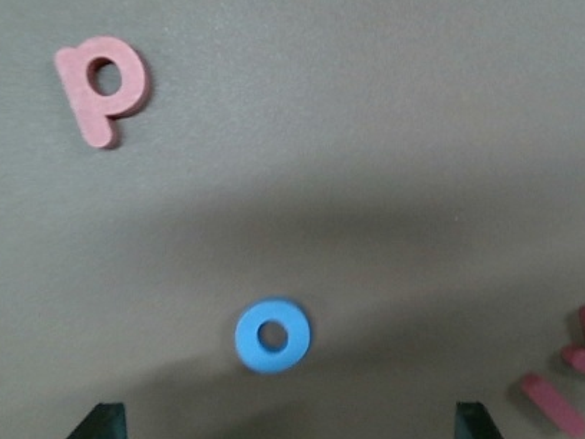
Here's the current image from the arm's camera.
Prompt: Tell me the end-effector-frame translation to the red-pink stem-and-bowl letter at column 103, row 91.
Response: Left by 6.1 cm; up by 9.7 cm; forward by 2.1 cm.

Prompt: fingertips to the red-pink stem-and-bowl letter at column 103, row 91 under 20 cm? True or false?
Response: True.

